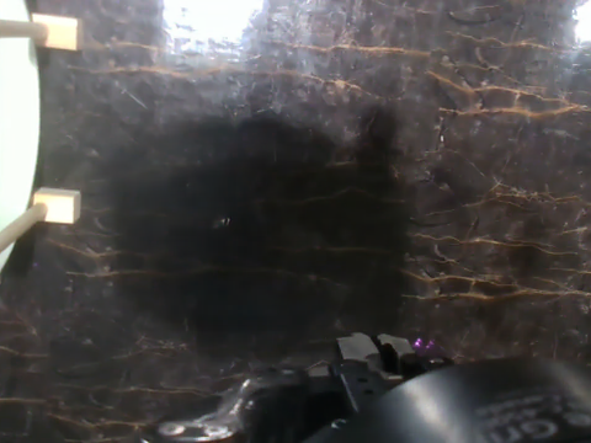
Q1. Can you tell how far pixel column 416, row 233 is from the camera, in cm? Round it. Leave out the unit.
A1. 43

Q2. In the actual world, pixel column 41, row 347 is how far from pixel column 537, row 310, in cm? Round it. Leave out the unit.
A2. 39

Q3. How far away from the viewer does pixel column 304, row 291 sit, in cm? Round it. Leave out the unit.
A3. 43

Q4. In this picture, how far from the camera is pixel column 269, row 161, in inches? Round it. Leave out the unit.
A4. 16

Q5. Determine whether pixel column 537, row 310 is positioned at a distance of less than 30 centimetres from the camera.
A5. nope

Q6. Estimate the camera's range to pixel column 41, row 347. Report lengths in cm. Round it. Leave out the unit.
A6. 42

